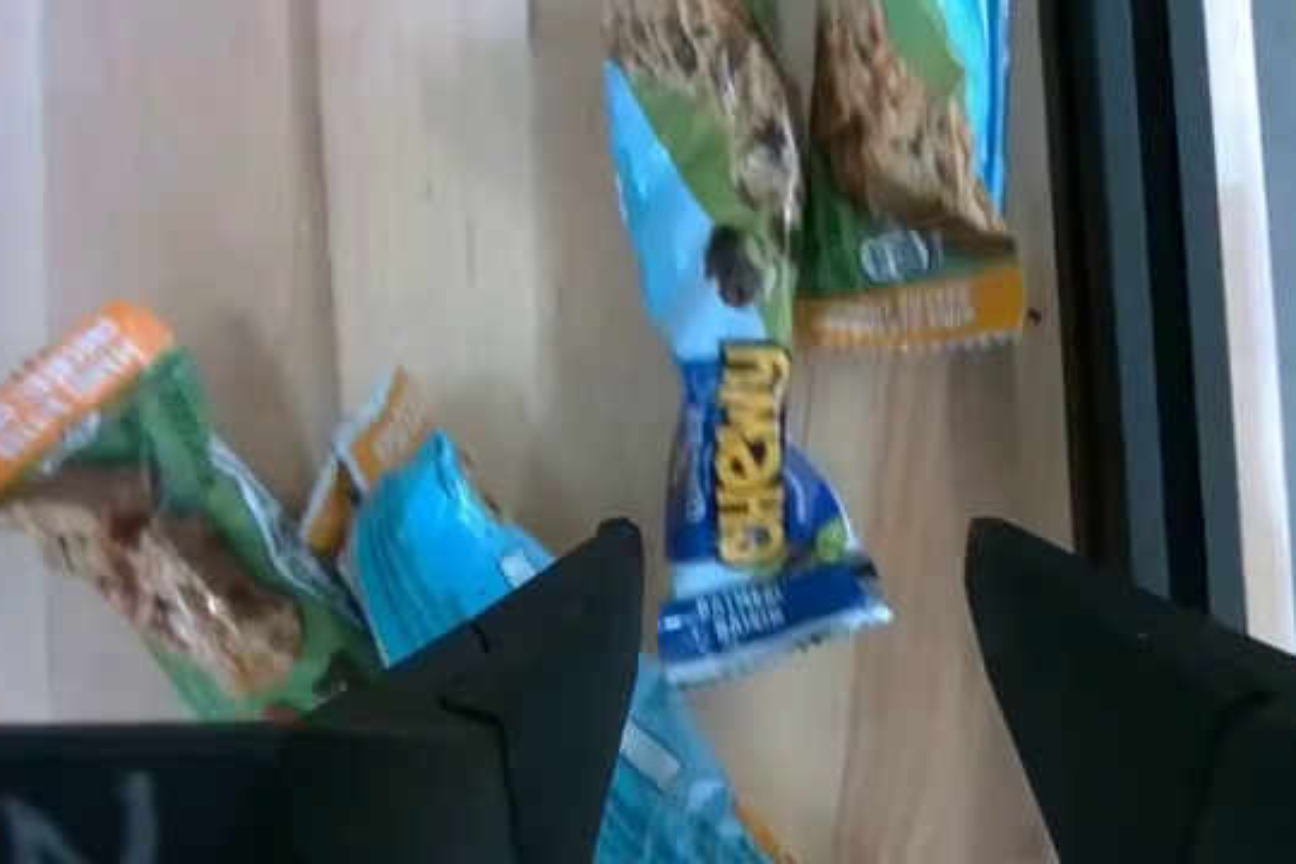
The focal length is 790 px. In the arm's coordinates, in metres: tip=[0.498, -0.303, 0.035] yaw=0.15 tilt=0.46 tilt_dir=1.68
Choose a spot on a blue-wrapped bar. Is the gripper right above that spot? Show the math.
Blue-wrapped bar: pixel (742, 481)
Spot straight below the gripper: (815, 550)
Offset right in the image: about -0.012 m
Offset up in the image: about 0.011 m
Image right, in the arm's axes = (cos(yaw), sin(yaw)) = (cos(0.15), sin(0.15)) = (0.989, 0.149)
Image up, in the arm's axes = (-sin(yaw), cos(yaw)) = (-0.149, 0.989)
Move = offset right * image right + offset up * image up = -0.012 * (0.989, 0.149) + 0.011 * (-0.149, 0.989) = (-0.014, 0.009) m
Target = tip + move = (0.498, -0.303) + (-0.014, 0.009) = (0.484, -0.294) m
Length of the move = sqrt((-0.014)^2 + 0.009^2) = 0.017 m
Lined up (within 0.02 m)? 0.017 < 0.02, so yes
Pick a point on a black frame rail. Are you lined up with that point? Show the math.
Black frame rail: pixel (1138, 286)
Spot straight below the gripper: (815, 550)
Offset right in the image: about 0.057 m
Offset up in the image: about 0.045 m
Image right, in the arm's axes = (cos(yaw), sin(yaw)) = (cos(0.15), sin(0.15)) = (0.989, 0.149)
Image up, in the arm's axes = (-sin(yaw), cos(yaw)) = (-0.149, 0.989)
Move = offset right * image right + offset up * image up = 0.057 * (0.989, 0.149) + 0.045 * (-0.149, 0.989) = (0.050, 0.053) m
Target = tip + move = (0.498, -0.303) + (0.050, 0.053) = (0.548, -0.250) m
Length of the move = sqrt(0.050^2 + 0.053^2) = 0.073 m
Lined up (within 0.02 m)? 0.073 >= 0.02, so no
